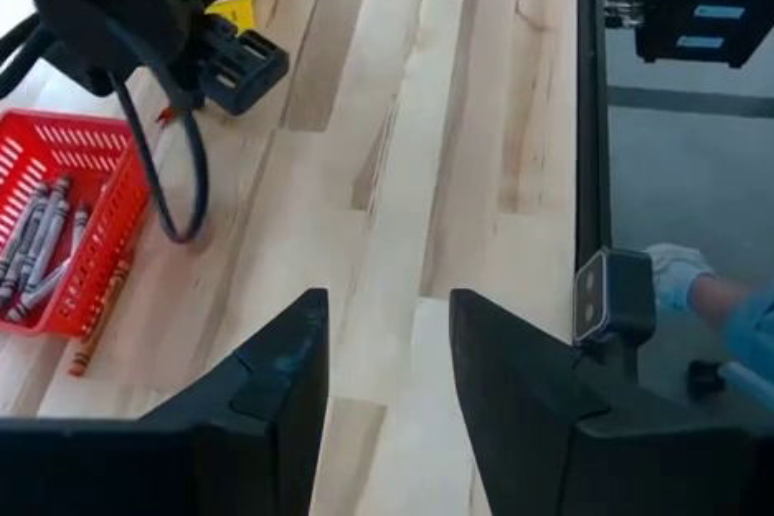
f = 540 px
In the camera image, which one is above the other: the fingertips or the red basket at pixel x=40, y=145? The red basket at pixel x=40, y=145.
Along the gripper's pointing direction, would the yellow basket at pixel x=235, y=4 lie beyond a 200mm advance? Yep.
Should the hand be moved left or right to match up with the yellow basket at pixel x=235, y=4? left
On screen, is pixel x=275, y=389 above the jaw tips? Nope.
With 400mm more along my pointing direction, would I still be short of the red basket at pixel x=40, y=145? Nope.
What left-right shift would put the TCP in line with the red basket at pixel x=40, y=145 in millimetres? left by 243
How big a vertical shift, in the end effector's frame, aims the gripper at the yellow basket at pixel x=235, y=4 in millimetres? up by 75
